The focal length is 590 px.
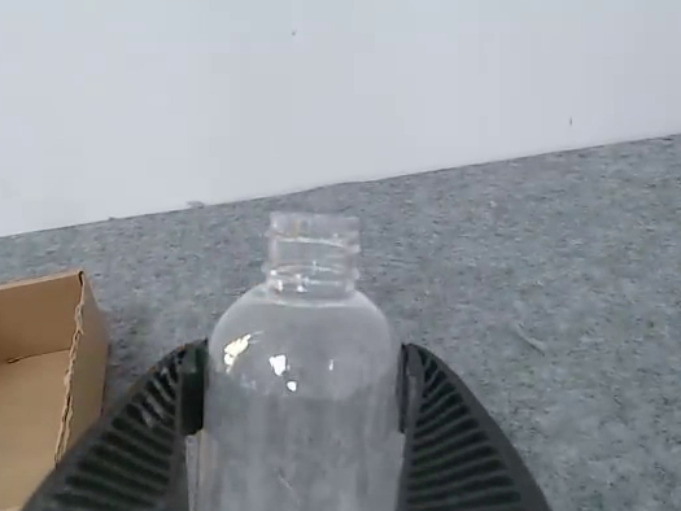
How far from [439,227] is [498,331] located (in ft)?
0.30

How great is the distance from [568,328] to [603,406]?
1.75 inches

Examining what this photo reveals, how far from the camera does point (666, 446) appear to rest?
0.25m

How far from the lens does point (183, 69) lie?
1.390 feet

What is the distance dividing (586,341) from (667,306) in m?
0.05

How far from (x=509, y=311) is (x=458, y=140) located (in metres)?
0.21

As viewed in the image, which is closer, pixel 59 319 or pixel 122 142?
pixel 59 319

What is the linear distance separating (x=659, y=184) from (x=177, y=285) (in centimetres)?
31.0

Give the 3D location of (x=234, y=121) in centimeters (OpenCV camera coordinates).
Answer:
(-8.3, -10.4, 44.8)

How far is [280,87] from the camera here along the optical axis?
17.27 inches

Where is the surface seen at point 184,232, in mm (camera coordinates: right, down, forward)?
(-107, -16, 397)

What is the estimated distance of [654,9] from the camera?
447 mm

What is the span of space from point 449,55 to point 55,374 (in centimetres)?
34.3

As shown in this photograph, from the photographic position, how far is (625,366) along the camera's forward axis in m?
0.28

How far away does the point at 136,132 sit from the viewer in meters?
0.44

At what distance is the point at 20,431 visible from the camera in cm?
28.7

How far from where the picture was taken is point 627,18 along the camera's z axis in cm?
44.8

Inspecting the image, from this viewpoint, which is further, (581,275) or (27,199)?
(27,199)

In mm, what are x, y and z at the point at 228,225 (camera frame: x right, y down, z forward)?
(-77, -21, 399)

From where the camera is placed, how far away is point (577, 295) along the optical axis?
0.31 metres

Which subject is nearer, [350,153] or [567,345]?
[567,345]
